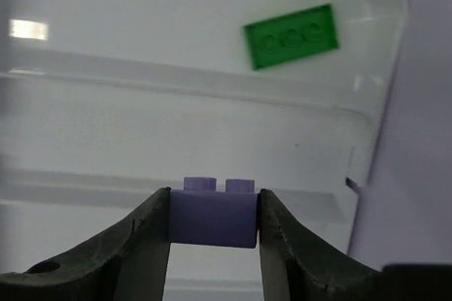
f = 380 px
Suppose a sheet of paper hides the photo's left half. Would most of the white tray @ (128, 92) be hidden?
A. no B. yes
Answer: B.
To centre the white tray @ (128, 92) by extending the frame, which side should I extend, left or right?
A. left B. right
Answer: A.
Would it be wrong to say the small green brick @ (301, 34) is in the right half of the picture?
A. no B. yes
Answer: A.
